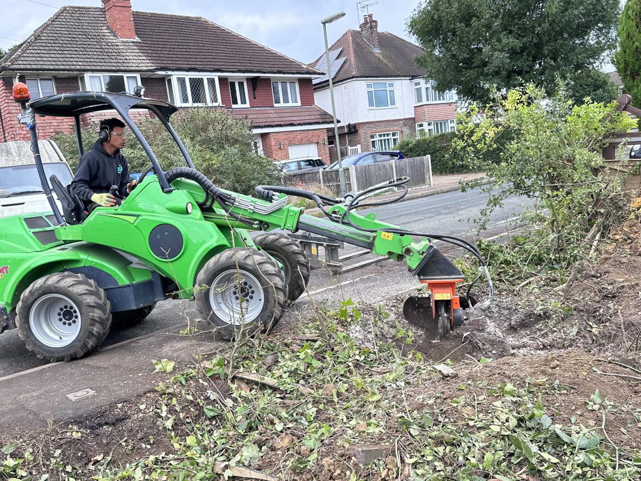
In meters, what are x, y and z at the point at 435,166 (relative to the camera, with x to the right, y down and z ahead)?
(6.17, -3.95, 32.95)

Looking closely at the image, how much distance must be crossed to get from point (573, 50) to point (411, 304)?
25728 mm

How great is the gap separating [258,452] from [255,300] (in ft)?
6.71

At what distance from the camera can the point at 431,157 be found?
33.3 metres

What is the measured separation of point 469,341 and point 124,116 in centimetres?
385

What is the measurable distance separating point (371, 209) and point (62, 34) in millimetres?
15130

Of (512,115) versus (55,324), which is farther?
(512,115)

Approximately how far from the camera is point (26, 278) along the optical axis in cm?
574

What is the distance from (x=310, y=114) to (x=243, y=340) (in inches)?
1066

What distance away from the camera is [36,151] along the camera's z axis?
19.6 feet

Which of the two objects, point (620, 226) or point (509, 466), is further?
point (620, 226)

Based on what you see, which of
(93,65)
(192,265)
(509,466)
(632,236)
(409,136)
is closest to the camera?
(509,466)

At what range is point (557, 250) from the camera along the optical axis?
787 centimetres

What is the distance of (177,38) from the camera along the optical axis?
2815 centimetres

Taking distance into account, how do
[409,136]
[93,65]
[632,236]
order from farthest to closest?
1. [409,136]
2. [93,65]
3. [632,236]

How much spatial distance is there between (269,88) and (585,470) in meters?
28.6

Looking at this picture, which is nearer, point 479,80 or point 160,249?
point 160,249

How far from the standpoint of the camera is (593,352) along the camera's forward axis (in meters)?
4.97

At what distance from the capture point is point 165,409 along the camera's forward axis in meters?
4.37

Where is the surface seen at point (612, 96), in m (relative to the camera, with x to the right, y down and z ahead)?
(13.75, -6.79, 29.23)

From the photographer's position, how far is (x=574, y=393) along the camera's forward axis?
385 cm

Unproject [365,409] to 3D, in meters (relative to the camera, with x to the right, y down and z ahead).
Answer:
(0.30, 1.11, 4.02)

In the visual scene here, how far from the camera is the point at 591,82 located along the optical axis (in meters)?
28.7
